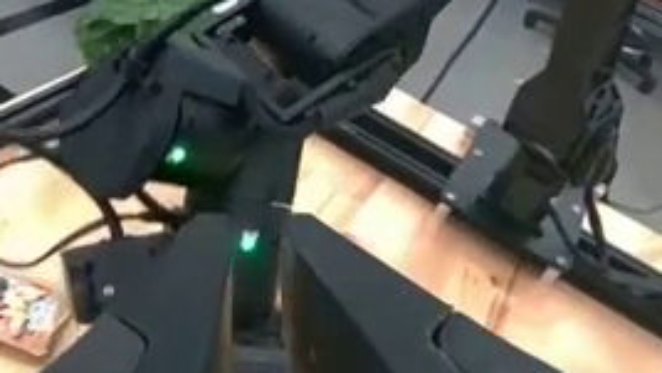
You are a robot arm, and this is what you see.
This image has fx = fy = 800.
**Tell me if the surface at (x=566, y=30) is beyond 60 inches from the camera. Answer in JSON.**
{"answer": false}

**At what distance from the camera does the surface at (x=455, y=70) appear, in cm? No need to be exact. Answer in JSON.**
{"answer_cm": 329}

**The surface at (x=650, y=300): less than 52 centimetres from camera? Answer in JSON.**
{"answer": false}

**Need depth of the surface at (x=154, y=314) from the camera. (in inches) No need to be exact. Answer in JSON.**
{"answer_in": 3}

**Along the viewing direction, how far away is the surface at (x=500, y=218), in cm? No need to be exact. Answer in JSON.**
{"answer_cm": 78}

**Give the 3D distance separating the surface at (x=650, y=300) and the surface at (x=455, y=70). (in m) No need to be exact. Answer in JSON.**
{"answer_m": 2.60}

